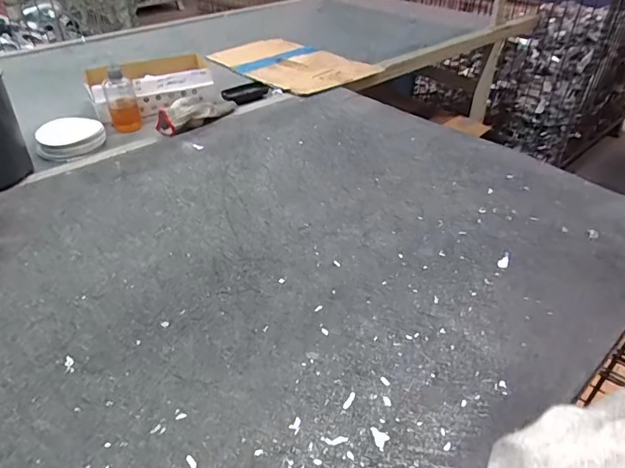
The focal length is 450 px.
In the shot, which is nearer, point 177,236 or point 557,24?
point 177,236

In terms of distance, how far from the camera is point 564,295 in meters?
0.55

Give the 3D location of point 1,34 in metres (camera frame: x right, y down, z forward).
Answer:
(-1.311, -0.840, 1.902)

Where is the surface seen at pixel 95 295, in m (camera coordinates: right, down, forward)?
(-0.267, 0.076, 0.556)

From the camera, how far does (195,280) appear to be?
58.1cm

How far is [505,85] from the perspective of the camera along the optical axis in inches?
91.36

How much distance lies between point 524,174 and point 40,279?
756 mm

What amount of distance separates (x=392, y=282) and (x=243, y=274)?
19.4 cm

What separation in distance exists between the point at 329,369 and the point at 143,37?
4.744 feet

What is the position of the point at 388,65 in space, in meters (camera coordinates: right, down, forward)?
(0.215, -0.475, 1.270)

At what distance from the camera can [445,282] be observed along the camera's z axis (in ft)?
1.89

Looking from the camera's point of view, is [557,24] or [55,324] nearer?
[55,324]

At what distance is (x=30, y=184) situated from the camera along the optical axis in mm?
773

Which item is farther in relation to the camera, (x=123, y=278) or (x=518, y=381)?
(x=123, y=278)

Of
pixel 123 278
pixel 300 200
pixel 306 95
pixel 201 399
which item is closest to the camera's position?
pixel 201 399

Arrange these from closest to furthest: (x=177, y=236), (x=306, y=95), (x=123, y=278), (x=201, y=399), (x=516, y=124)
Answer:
(x=201, y=399)
(x=123, y=278)
(x=177, y=236)
(x=306, y=95)
(x=516, y=124)

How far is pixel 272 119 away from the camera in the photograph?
3.156ft

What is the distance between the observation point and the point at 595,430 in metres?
0.25

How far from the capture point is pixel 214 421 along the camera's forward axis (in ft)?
1.39

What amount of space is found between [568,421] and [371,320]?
27.1 centimetres

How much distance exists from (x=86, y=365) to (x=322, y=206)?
390 mm

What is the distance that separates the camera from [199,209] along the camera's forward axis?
70.8cm

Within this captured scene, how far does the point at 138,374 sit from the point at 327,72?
39.42 inches
